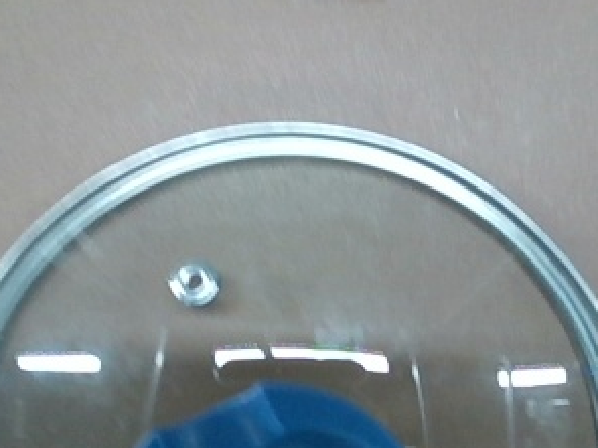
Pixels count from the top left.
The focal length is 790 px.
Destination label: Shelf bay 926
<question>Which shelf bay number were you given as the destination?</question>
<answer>The destination is shelf bay 926.</answer>
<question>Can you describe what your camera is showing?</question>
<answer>A round, see-through glass lid with a silvery rim and a small metal vent sits over a brownish surface, with a blue part at the bottom of the view and bright light reflections on the glass.</answer>
<question>Tell me the distance from the viewpoint to the spot at pixel (94,134).</question>
<answer>19.6 centimeters</answer>
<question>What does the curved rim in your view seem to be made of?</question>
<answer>The rim seems to be made of silvery metal.</answer>
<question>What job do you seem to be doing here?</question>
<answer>Handling a lid</answer>
<question>Depth estimate for the lid @ (282,258), please.</question>
<answer>19.4 centimeters</answer>
